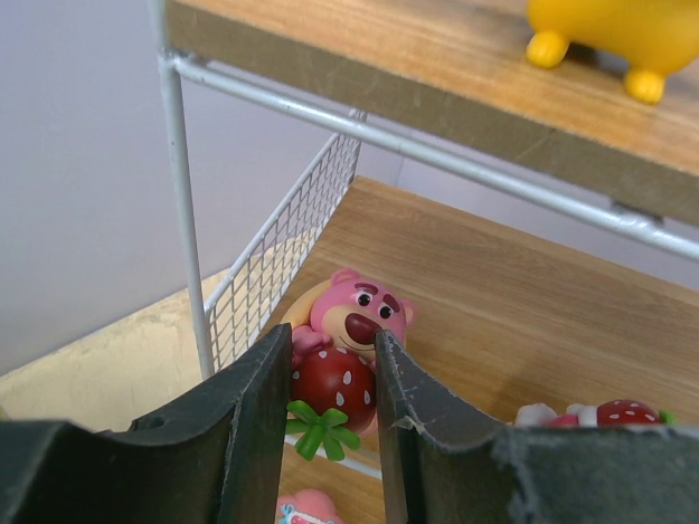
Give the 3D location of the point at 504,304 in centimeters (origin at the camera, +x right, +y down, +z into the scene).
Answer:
(9.4, 2.6, 26.1)

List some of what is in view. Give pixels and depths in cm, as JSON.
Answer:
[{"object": "red strawberry", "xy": [329, 379], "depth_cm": 13.2}]

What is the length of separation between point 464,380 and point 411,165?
0.51 metres

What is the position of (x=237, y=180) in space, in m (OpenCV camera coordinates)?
(-0.122, -0.089, 0.479)

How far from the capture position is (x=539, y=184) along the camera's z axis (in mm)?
75

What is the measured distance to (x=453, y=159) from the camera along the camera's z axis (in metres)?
0.08

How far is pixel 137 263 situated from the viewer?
18.10 inches

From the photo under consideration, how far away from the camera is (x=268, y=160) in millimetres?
490

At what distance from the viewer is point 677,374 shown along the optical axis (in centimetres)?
24.3

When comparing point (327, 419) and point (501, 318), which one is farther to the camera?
point (501, 318)

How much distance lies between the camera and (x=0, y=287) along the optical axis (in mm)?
377

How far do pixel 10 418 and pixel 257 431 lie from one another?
45.8 cm

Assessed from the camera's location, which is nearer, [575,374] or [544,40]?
[544,40]

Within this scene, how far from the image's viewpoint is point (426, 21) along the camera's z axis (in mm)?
88

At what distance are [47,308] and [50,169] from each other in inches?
6.07

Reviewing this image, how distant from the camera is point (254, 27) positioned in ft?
0.24

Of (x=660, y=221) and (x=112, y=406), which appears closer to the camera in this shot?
(x=660, y=221)

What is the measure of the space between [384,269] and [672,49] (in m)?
0.20
